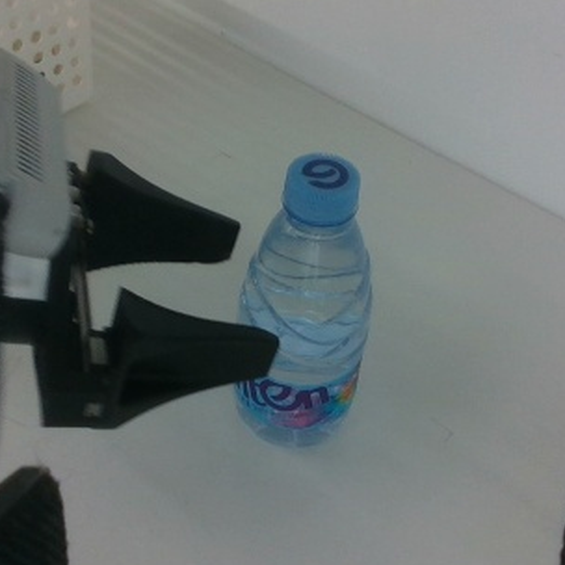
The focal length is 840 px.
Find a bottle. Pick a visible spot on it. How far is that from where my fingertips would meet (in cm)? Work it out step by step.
Where the fingertips would meet: pixel (321, 521), depth ≈ 11.9 cm
Bottle: pixel (309, 318), depth ≈ 36.2 cm
Forward = object depth - fingertip depth = 36.2 - 11.9 = 24.3 cm
Right of the fingertips ≈ 0.8 cm
Down from the fingertips ≈ -2.2 cm
Total distance = √(forward² + right² + down²) = √(24.3² + 0.8² + (-2.2)²) = 24.4 cm
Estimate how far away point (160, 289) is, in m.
0.520
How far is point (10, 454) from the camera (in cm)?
43.8
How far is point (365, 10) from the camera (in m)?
0.610
